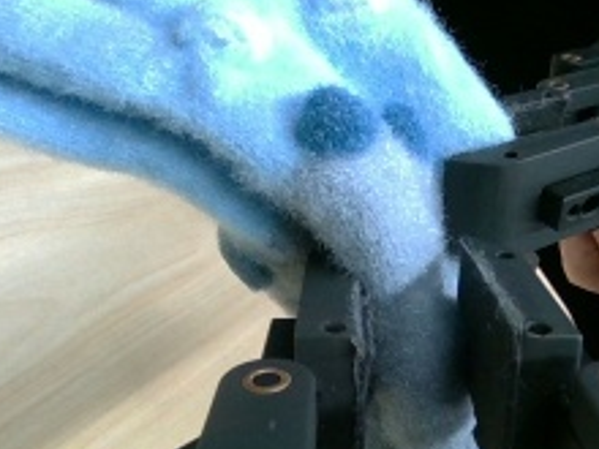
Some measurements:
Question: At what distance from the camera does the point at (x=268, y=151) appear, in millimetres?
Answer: 87 millimetres.

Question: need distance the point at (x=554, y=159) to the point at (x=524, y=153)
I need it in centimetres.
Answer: 0.6 centimetres.

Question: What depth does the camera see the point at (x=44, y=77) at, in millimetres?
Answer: 85 millimetres.

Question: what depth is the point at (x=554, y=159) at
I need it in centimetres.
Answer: 9.9 centimetres.

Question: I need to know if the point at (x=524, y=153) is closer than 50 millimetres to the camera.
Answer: No.

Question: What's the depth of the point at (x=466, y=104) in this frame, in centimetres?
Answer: 9.9 centimetres.

